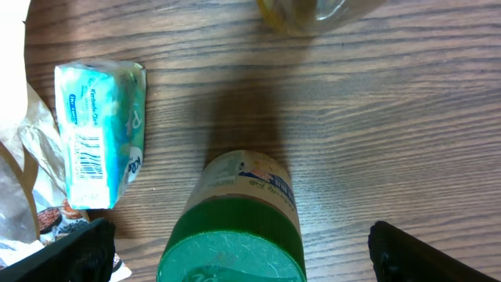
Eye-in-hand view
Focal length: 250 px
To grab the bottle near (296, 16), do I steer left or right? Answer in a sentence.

Relative to the gripper, the bottle near (296, 16) is on the right.

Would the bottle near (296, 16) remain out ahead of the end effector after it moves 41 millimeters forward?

Yes

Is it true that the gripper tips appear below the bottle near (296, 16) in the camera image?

Yes.

